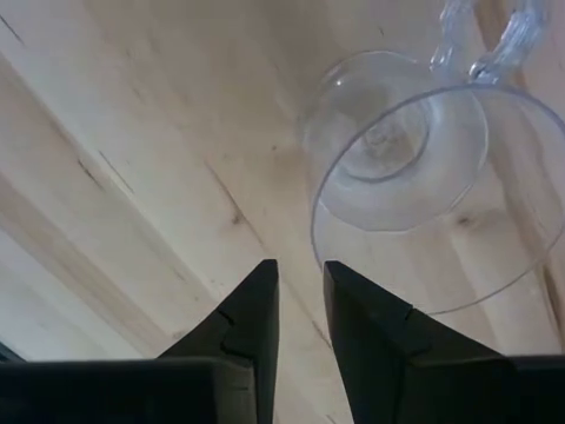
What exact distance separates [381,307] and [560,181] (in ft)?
0.54

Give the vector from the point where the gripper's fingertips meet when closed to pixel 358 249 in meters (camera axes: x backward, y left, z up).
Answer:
(-0.096, -0.032, -0.001)

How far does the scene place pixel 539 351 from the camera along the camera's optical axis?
248 mm

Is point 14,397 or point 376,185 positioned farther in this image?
point 376,185

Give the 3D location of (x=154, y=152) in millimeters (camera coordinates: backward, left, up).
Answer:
(-181, 61, 28)

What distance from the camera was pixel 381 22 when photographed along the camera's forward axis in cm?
15.4

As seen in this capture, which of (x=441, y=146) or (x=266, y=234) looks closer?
(x=441, y=146)

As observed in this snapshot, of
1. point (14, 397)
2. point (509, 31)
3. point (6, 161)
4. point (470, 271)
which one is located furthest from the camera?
point (470, 271)

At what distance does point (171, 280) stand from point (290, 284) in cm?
6.8

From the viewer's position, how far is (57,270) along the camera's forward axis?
0.707 feet

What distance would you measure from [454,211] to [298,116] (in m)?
0.09

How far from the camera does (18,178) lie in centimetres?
18.7

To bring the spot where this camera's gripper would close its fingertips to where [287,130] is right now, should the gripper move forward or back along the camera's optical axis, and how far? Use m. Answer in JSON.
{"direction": "forward", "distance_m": 0.066}

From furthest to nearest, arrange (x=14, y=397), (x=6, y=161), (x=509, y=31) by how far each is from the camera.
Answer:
(x=6, y=161), (x=509, y=31), (x=14, y=397)

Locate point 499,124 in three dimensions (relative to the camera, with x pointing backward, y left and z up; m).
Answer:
(-0.174, -0.098, 0.039)

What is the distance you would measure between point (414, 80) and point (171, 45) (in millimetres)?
104

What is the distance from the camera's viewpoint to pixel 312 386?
265 mm

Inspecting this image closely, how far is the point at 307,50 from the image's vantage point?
159 mm

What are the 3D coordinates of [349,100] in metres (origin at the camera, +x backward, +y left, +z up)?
(-0.168, -0.029, 0.049)

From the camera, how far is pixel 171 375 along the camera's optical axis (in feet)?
0.12

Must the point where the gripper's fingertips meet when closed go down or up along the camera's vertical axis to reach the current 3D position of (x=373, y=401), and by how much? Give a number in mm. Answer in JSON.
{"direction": "down", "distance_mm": 18}

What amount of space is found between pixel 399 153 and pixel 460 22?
2.26 inches

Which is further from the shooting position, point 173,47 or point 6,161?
point 6,161

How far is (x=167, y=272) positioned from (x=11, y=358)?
0.14m

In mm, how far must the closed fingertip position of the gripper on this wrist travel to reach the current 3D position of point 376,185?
91

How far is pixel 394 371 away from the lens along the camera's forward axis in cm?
6.5

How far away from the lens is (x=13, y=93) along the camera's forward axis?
16.7 cm
